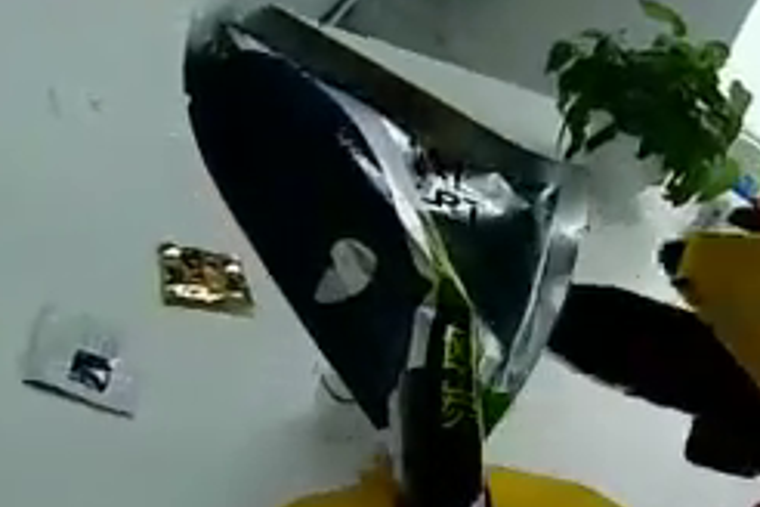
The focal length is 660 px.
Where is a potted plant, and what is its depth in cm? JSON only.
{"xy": [647, 106], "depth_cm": 99.5}
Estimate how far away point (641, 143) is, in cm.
100.9
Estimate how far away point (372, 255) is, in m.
0.112
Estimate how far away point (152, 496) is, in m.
0.261
